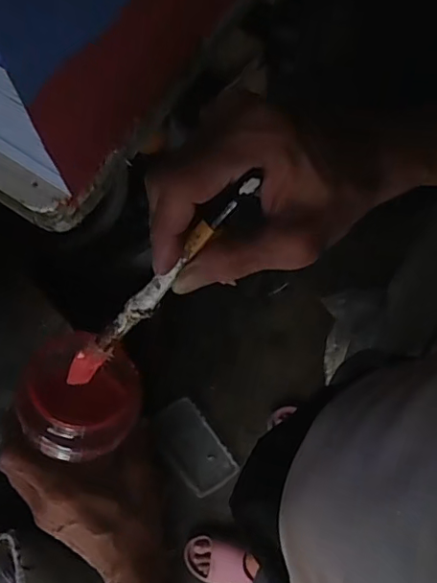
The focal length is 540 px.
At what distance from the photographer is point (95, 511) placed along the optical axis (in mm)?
361

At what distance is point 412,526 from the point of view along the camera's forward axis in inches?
11.39

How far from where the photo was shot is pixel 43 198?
25.78 inches

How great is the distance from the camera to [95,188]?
2.285 feet

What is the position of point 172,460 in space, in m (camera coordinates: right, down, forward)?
(-0.123, 0.459, 1.385)

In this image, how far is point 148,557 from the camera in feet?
1.185

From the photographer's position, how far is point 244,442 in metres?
1.514

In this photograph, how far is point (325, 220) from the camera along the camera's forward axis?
257 millimetres

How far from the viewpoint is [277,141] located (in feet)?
0.778

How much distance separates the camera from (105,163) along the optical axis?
68.3 centimetres

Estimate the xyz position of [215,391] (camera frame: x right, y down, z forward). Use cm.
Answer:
(-1.3, 29.8, 151.0)

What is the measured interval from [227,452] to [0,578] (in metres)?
0.729

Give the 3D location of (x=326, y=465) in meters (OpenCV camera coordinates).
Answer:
(0.077, 0.129, 0.382)
